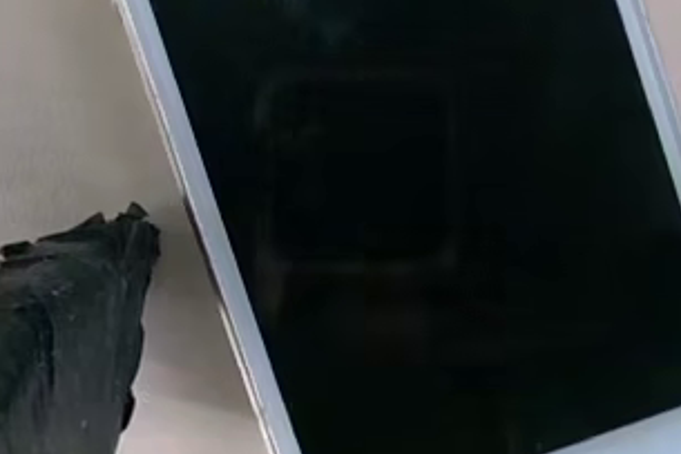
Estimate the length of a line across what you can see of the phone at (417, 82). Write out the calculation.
True span: about 5.5 cm
Opposite edges: (174, 164), (642, 7)
Span in pixels = sqrt((642 - 174)^2 + (164 - 7)^2) = 494 px
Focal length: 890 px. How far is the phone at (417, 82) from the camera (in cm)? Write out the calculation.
Depth = focal length * true span / span in pixels = 890 * 5.5 / 494 = 9.9 cm
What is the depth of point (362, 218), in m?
0.092
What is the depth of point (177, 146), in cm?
9.3
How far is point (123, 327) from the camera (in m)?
0.087
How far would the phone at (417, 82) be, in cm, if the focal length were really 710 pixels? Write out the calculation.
Depth = focal length * true span / span in pixels = 710 * 5.5 / 494 = 7.9 cm
